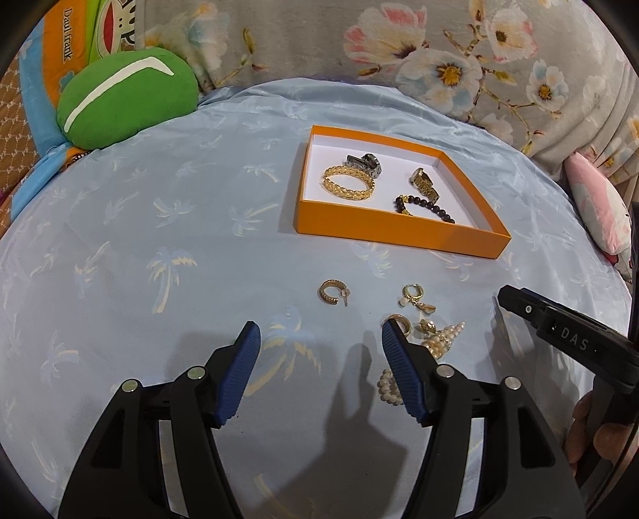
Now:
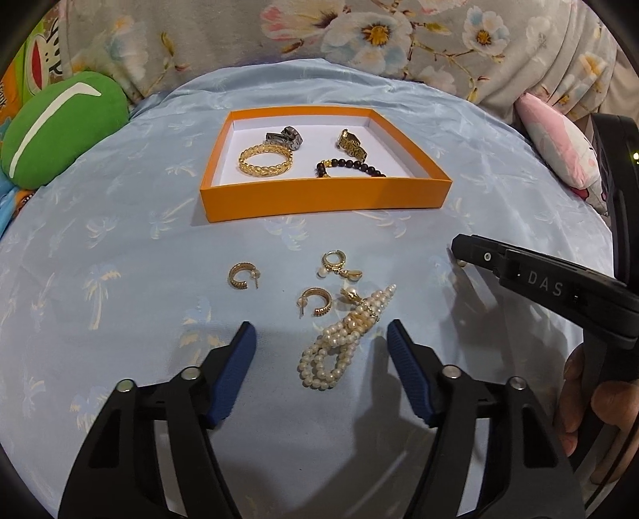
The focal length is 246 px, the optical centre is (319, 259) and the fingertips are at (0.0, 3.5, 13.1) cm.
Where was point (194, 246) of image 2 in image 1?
[282, 253]
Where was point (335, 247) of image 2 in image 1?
[414, 281]
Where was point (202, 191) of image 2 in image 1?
[297, 201]
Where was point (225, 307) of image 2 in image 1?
[315, 319]
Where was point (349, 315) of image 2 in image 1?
[426, 343]
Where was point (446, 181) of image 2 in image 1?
[506, 236]
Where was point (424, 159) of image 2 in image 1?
[488, 210]
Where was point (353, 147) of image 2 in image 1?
[427, 187]
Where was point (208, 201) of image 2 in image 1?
[301, 213]
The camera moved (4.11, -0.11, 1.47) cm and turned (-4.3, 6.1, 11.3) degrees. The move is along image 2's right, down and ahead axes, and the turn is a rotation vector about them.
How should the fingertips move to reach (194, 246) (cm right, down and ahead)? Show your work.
In image 1: (282, 253)
Lens distortion: too large to triangulate
Estimated depth ~ 15.8 cm
Right of the camera ~ -8.9 cm
Down from the camera ~ -0.9 cm
Offset = (right, down, depth) - fingertips = (-8.9, -0.9, 15.8) - (0.0, 3.5, 13.1) = (-8.9, -4.4, 2.7) cm
Would the fingertips close on that exact spot? no
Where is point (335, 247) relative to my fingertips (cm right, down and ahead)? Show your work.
In image 1: (414, 281)
Lens distortion: too large to triangulate
Estimated depth ~ 16.6 cm
Right of the camera = (x - centre x) * depth / focal length = (335 - 319) * 16.6 / 246 = 1.1 cm
Down from the camera = (y - centre y) * depth / focal length = (247 - 259) * 16.6 / 246 = -0.8 cm
Offset = (right, down, depth) - fingertips = (1.1, -0.8, 16.6) - (0.0, 3.5, 13.1) = (1.1, -4.3, 3.5) cm
Would the fingertips close on that exact spot? no
